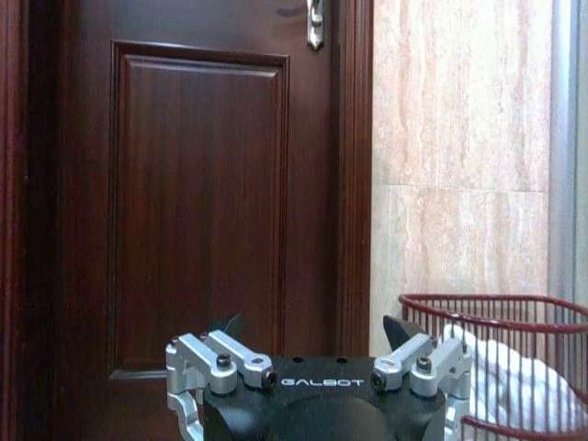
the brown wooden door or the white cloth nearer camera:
the white cloth
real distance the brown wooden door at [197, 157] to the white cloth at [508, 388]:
759 millimetres
